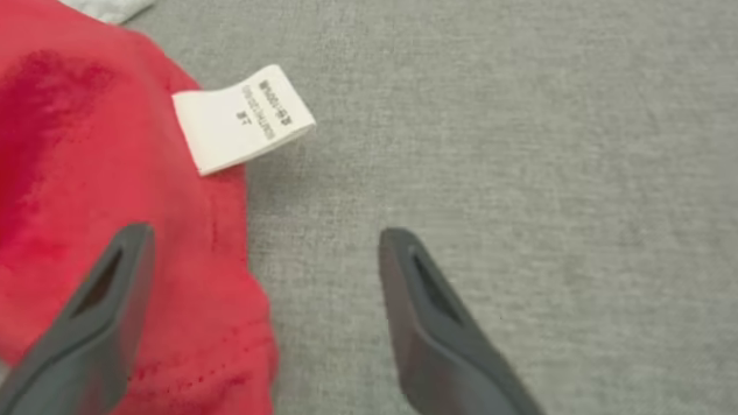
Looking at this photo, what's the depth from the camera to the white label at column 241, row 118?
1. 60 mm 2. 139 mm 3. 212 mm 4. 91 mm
2
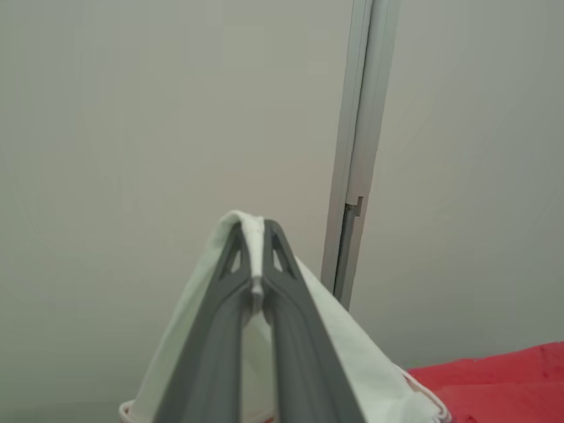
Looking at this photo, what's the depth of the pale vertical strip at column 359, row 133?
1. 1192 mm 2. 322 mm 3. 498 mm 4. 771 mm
3
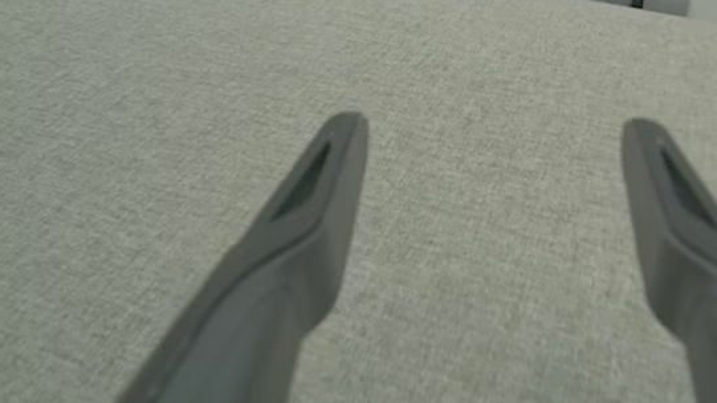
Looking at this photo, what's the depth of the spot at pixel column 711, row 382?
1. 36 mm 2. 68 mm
2
